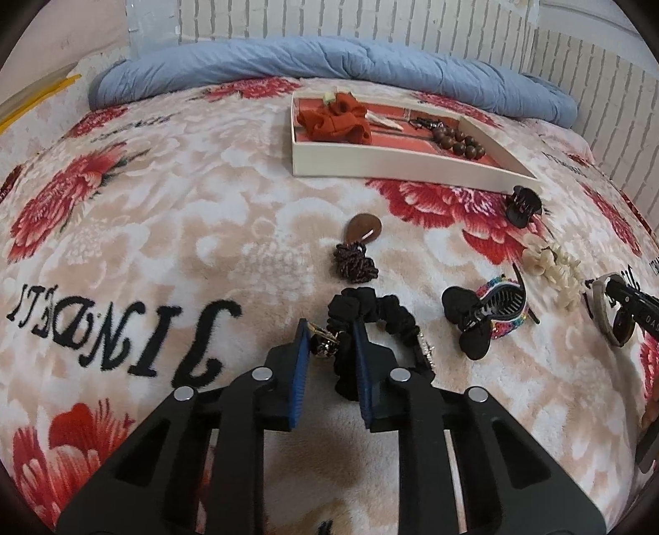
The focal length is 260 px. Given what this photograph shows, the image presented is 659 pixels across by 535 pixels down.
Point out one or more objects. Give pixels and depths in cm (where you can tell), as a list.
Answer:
- red scrunchie (334,121): 25.8 cm
- bead bracelet (459,139)
- tray (396,166): 23.3 cm
- black scrunchie (374,326): 14.2 cm

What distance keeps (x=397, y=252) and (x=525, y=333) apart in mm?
120

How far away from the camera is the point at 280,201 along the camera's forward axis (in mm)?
208

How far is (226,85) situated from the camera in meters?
0.559

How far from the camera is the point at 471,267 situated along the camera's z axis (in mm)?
183

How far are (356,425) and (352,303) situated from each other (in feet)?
0.201

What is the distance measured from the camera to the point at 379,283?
16.6 centimetres

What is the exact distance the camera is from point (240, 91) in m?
0.471

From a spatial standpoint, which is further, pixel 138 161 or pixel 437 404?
pixel 138 161

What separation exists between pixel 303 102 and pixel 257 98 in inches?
5.91

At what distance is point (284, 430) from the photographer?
64 millimetres

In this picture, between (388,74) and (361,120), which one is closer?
(361,120)

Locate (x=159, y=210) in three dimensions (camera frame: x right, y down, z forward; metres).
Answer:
(-0.152, -0.051, 0.190)

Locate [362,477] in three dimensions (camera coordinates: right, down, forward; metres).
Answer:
(0.015, 0.097, 0.088)

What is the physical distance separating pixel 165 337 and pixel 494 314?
7.80 inches

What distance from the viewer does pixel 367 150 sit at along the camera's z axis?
8.49 inches

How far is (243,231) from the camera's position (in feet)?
0.596

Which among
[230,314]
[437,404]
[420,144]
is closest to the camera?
[437,404]
